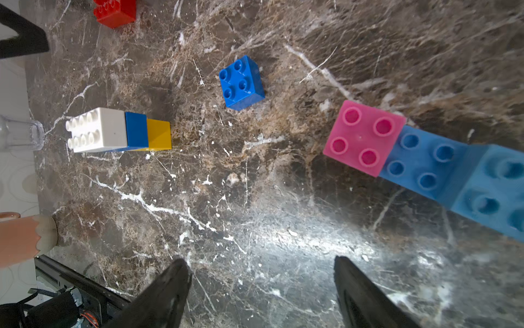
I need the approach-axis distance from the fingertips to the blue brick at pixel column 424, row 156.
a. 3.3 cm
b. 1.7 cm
a
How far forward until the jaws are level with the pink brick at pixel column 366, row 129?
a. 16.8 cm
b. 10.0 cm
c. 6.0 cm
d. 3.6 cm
d
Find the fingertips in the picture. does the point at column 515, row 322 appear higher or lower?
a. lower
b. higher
a
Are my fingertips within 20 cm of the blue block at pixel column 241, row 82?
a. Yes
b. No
a
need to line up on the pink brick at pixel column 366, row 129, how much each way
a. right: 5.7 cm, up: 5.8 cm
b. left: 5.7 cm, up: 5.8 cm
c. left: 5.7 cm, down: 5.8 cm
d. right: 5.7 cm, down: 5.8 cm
a
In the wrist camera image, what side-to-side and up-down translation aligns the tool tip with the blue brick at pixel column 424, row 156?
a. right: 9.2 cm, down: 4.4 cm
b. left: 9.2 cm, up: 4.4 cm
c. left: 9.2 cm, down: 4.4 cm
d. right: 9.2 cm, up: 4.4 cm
d
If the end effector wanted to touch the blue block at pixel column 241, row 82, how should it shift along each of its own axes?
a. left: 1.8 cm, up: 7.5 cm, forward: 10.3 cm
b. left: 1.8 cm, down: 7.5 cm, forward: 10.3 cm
a
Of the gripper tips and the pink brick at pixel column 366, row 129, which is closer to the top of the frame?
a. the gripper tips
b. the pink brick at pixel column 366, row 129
b
